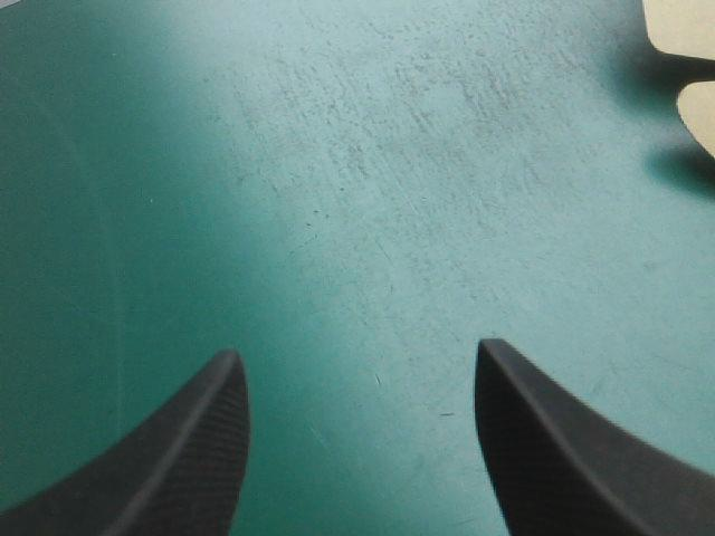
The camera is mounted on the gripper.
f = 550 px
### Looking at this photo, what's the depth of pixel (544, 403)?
Pixel (544, 403) sits about 8.8 centimeters away.

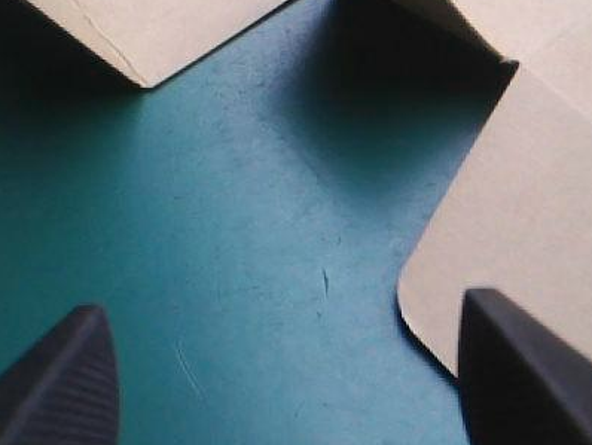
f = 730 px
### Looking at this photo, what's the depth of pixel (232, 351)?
Pixel (232, 351) sits about 24.3 centimeters away.

